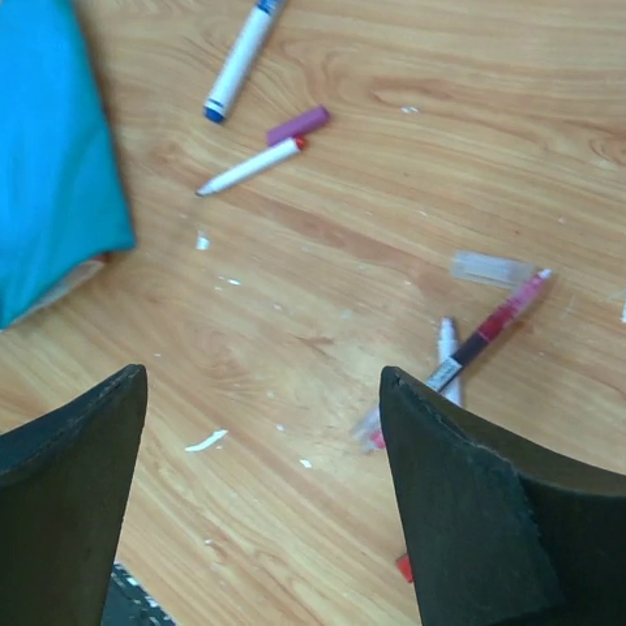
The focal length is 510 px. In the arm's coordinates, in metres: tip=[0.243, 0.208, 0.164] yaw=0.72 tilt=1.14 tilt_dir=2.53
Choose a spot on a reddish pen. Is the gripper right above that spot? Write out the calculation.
Reddish pen: at (369, 433)
Going straight down, the gripper lands at: (383, 396)
Gap right in the picture: about -0.009 m
Gap up in the picture: about -0.020 m
Picture right, in the arm's axes = (cos(yaw), sin(yaw)) = (cos(0.72), sin(0.72)) = (0.752, 0.659)
Picture up, in the arm's axes = (-sin(yaw), cos(yaw)) = (-0.659, 0.752)
Move = gap right * picture right + gap up * picture up = -0.009 * (0.752, 0.659) + (-0.020) * (-0.659, 0.752) = (0.006, -0.021) m
Goal = tip + move = (0.243, 0.208) + (0.006, -0.021) = (0.249, 0.187) m
Length of the move = sqrt(0.006^2 + (-0.021)^2) = 0.022 m
Lined up (within 0.02 m)? 0.022 >= 0.02, so no
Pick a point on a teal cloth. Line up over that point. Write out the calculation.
Teal cloth: at (25, 198)
Going straight down, the gripper lands at: (383, 396)
Gap right in the picture: about -0.293 m
Gap up in the picture: about 0.171 m
Picture right, in the arm's axes = (cos(yaw), sin(yaw)) = (cos(0.72), sin(0.72)) = (0.752, 0.659)
Picture up, in the arm's axes = (-sin(yaw), cos(yaw)) = (-0.659, 0.752)
Move = gap right * picture right + gap up * picture up = -0.293 * (0.752, 0.659) + 0.171 * (-0.659, 0.752) = (-0.333, -0.064) m
Goal = tip + move = (0.243, 0.208) + (-0.333, -0.064) = (-0.090, 0.144) m
Length of the move = sqrt((-0.333)^2 + (-0.064)^2) = 0.339 m
Lined up to begin with (within 0.02 m)? 0.339 >= 0.02, so no
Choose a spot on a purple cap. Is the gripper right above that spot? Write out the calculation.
Purple cap: at (312, 120)
Going straight down, the gripper lands at: (383, 396)
Gap right in the picture: about -0.034 m
Gap up in the picture: about 0.174 m
Picture right, in the arm's axes = (cos(yaw), sin(yaw)) = (cos(0.72), sin(0.72)) = (0.752, 0.659)
Picture up, in the arm's axes = (-sin(yaw), cos(yaw)) = (-0.659, 0.752)
Move = gap right * picture right + gap up * picture up = -0.034 * (0.752, 0.659) + 0.174 * (-0.659, 0.752) = (-0.140, 0.108) m
Goal = tip + move = (0.243, 0.208) + (-0.140, 0.108) = (0.103, 0.316) m
Length of the move = sqrt((-0.140)^2 + 0.108^2) = 0.177 m
Lined up (within 0.02 m)? 0.177 >= 0.02, so no
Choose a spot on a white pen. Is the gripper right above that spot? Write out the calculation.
White pen: at (291, 146)
Going straight down, the gripper lands at: (383, 396)
Gap right in the picture: about -0.049 m
Gap up in the picture: about 0.160 m
Picture right, in the arm's axes = (cos(yaw), sin(yaw)) = (cos(0.72), sin(0.72)) = (0.752, 0.659)
Picture up, in the arm's axes = (-sin(yaw), cos(yaw)) = (-0.659, 0.752)
Move = gap right * picture right + gap up * picture up = -0.049 * (0.752, 0.659) + 0.160 * (-0.659, 0.752) = (-0.142, 0.088) m
Goal = tip + move = (0.243, 0.208) + (-0.142, 0.088) = (0.101, 0.296) m
Length of the move = sqrt((-0.142)^2 + 0.088^2) = 0.167 m
Lined up (within 0.02 m)? 0.167 >= 0.02, so no
